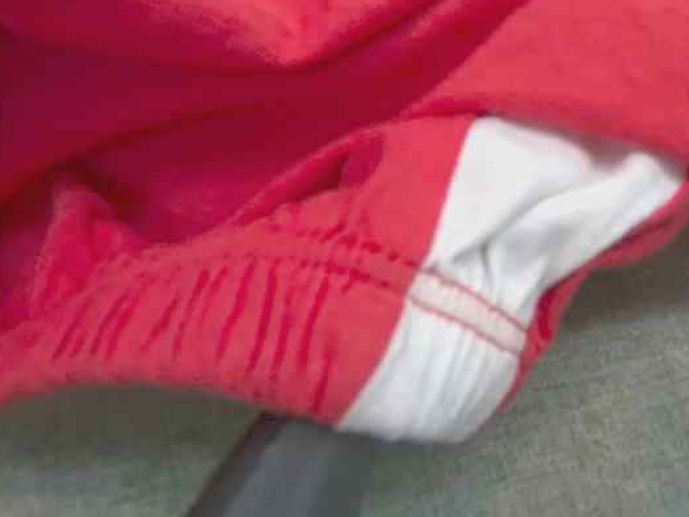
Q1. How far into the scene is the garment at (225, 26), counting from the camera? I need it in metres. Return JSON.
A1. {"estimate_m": 0.092}

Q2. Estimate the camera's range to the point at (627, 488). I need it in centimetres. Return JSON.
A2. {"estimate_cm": 10.8}

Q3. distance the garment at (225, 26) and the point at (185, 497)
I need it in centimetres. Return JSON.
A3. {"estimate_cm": 7.0}

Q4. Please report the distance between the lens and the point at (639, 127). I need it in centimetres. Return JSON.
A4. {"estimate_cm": 8.1}

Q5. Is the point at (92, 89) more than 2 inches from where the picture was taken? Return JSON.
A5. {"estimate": true}

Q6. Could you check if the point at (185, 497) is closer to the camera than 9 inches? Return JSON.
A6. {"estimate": true}

